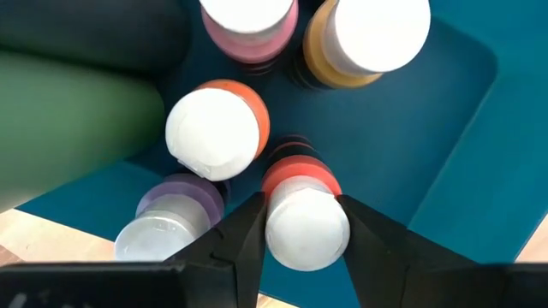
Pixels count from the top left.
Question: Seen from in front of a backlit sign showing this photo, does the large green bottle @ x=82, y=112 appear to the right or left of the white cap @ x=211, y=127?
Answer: left

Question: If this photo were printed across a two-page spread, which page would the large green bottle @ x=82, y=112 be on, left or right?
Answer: left

